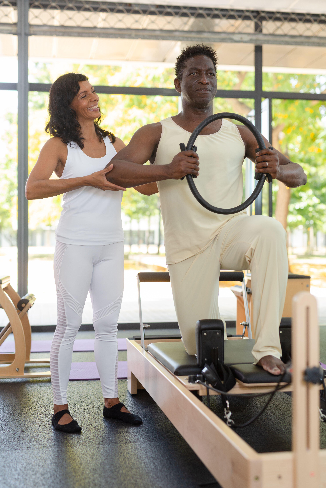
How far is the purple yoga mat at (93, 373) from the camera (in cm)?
296.7
